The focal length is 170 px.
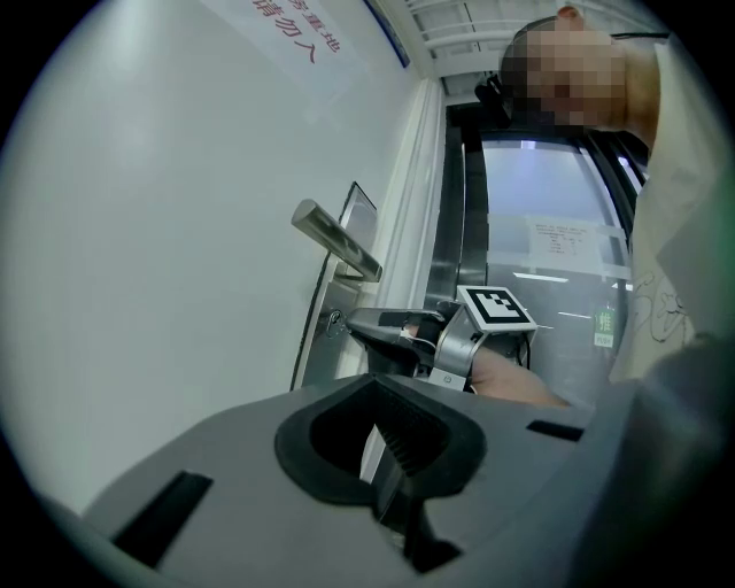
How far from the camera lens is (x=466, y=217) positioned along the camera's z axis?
639 mm

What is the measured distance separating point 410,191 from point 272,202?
282 mm

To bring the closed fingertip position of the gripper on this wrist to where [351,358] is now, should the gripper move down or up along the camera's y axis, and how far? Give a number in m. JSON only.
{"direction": "down", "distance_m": 0.046}

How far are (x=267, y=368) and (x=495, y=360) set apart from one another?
217 millimetres

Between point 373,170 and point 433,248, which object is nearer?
point 373,170

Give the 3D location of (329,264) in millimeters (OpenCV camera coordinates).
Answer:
(-49, -35, 210)

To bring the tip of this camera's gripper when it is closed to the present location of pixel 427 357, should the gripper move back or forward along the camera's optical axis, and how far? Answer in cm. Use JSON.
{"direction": "forward", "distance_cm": 4.1}

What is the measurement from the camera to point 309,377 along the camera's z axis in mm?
198

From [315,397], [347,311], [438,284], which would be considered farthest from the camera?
[438,284]

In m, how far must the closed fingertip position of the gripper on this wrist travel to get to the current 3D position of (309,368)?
0.125

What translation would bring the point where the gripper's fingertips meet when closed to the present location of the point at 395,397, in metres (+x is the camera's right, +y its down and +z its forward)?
(0.007, 0.003, -0.026)

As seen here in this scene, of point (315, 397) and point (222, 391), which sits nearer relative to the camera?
point (315, 397)

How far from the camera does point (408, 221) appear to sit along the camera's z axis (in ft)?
1.050

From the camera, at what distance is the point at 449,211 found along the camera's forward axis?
0.577 m

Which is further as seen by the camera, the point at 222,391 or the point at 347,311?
the point at 347,311

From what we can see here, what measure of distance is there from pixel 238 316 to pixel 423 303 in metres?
0.473

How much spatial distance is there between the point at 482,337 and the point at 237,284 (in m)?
0.207

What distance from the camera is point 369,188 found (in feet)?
0.863

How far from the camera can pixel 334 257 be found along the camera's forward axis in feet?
0.693

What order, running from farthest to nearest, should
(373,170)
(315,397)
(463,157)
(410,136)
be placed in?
(463,157) → (410,136) → (373,170) → (315,397)

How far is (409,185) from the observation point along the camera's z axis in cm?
32.0

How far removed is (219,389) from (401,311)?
19.0cm

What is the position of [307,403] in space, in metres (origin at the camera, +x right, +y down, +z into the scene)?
(-0.029, 0.052, 0.071)

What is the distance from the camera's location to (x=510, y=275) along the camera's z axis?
1.722 ft

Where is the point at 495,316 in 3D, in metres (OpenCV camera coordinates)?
(0.110, 0.020, 0.130)

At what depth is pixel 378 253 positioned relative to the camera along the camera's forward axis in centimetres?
28.4

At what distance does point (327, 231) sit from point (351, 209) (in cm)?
12.7
